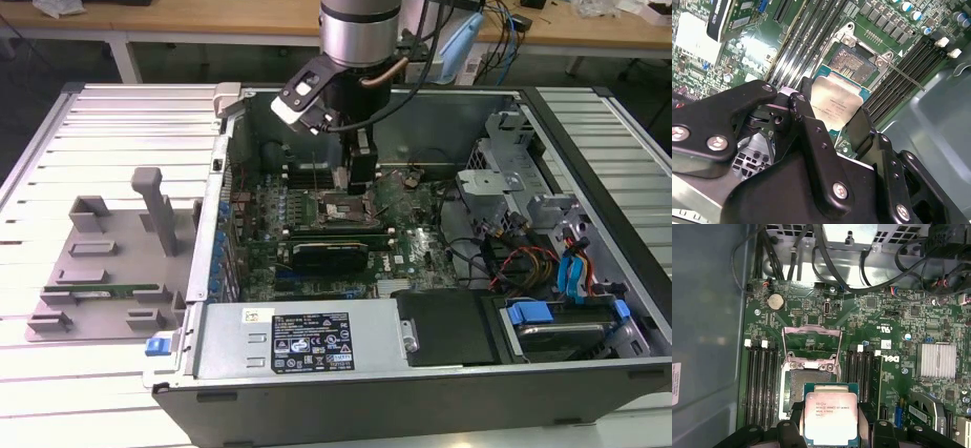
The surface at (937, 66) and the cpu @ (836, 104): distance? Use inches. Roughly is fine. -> 6 inches.
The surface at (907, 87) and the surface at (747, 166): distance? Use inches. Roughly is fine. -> 11 inches.
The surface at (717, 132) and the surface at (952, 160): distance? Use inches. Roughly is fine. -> 7 inches.
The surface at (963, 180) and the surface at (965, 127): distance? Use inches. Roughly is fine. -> 2 inches.
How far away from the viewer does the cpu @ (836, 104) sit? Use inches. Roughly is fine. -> 6 inches.
